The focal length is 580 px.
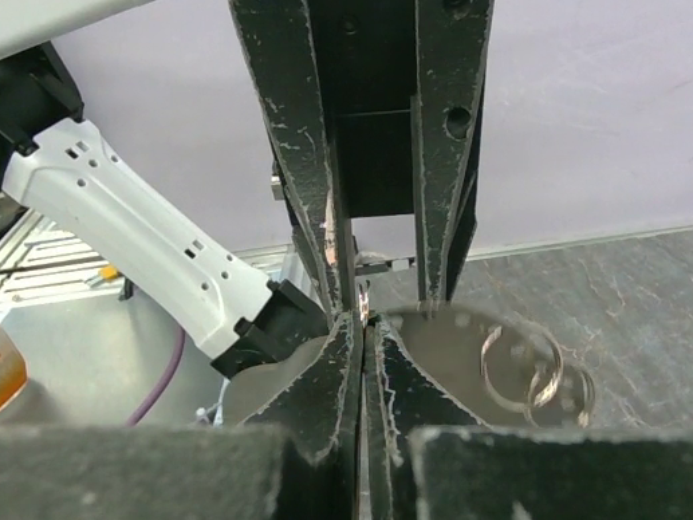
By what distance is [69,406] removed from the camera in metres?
0.615

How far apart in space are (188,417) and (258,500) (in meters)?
0.578

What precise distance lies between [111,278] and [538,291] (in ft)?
1.831

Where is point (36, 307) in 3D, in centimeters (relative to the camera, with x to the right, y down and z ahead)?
(-40.9, 6.3, 78.1)

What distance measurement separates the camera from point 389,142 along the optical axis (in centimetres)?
20.4

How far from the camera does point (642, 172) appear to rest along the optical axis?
706 mm

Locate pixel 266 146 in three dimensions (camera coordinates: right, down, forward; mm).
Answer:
(-97, -138, 711)

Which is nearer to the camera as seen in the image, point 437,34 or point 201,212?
point 437,34

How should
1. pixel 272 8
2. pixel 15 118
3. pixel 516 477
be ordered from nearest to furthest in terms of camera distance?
pixel 516 477 < pixel 272 8 < pixel 15 118

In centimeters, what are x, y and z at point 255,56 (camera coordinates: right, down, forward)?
(-2.5, -5.7, 16.4)

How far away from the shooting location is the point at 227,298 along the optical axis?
424mm

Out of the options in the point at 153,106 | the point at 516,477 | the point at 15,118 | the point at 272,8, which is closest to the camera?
the point at 516,477

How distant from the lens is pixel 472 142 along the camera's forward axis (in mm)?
179

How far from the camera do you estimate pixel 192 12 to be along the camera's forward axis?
620 millimetres

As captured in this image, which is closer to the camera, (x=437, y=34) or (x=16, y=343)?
(x=437, y=34)

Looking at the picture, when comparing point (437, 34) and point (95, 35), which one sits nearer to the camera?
point (437, 34)

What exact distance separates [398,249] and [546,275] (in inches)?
7.85

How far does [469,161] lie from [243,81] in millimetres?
530

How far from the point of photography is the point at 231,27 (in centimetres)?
62.7

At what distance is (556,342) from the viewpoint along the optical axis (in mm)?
556

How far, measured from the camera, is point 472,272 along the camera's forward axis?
2.195ft

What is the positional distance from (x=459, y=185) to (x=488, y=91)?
53.0 cm

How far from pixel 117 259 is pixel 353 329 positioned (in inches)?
13.09
